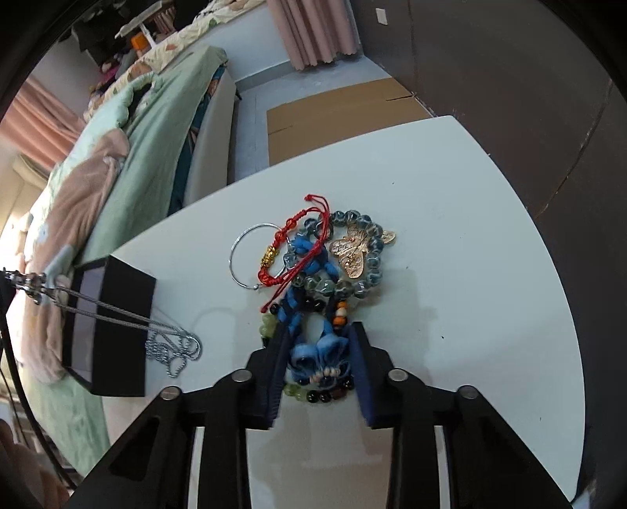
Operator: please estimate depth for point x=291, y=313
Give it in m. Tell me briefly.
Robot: The camera sees point x=291, y=313 at a depth of 0.126 metres.
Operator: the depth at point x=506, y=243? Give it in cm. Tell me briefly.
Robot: Along the camera's viewing axis, point x=506, y=243 is 12.2 centimetres out.
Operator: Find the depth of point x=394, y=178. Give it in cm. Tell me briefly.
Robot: Seen from the camera, point x=394, y=178 lies at a depth of 16.3 centimetres.
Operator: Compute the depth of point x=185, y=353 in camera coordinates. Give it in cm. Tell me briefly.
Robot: Point x=185, y=353 appears at a camera distance of 16.1 centimetres.
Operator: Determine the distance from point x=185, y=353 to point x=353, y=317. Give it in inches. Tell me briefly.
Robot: The direct distance between point x=185, y=353 and point x=353, y=317 works out to 5.2 inches.
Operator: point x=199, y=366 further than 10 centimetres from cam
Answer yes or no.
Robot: Yes.
